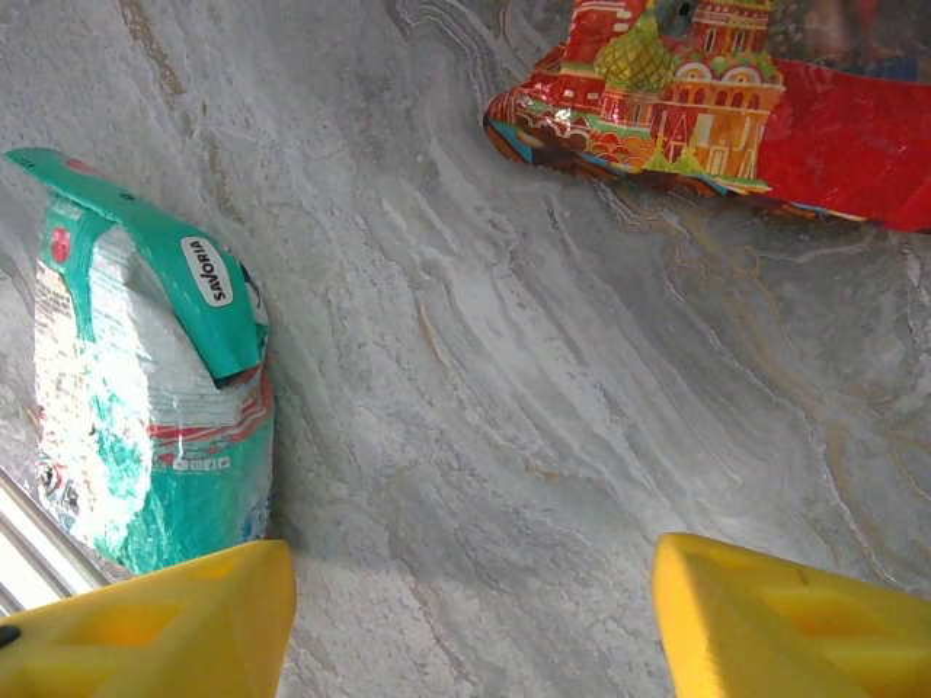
how far up or down should you move the gripper, in its own frame, to line up on the large red packet at (790, 102)? Tell me briefly.
Answer:
Roughly 68 millimeters up.
How far should you strafe to line up with the teal packet at (153, 386)? Tell me briefly.
Answer:
Should be 90 millimeters to the left.
After going 170 millimeters forward, am I still short of the large red packet at (790, 102)?
Answer:
no
